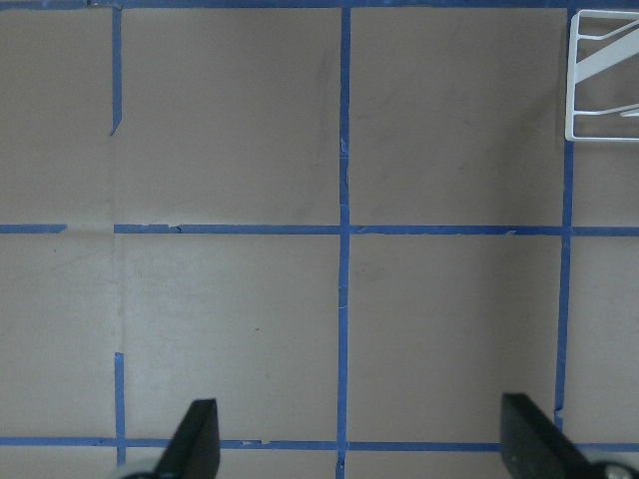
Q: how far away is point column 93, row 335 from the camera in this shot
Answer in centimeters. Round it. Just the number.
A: 51
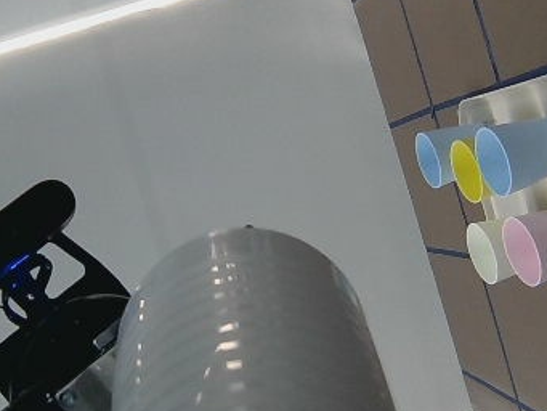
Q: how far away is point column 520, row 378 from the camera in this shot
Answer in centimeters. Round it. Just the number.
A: 116
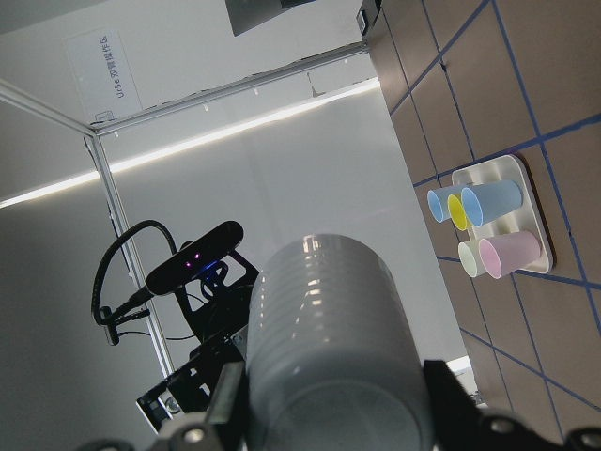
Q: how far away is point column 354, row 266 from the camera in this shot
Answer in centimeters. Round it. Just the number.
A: 17
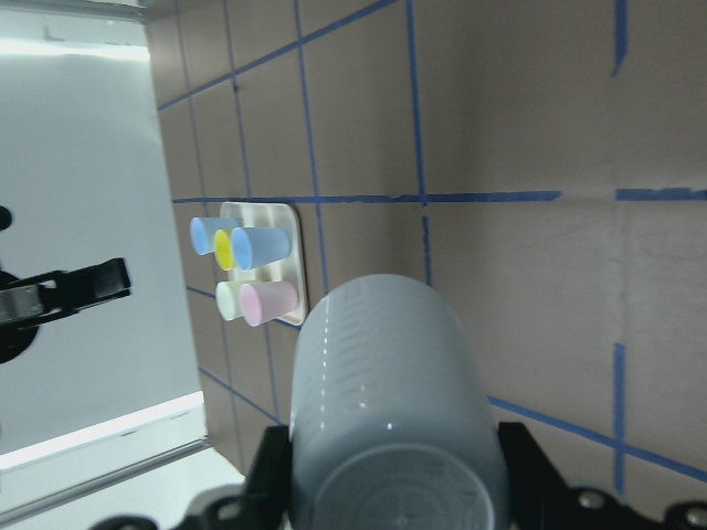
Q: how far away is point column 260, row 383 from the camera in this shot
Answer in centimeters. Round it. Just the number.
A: 114
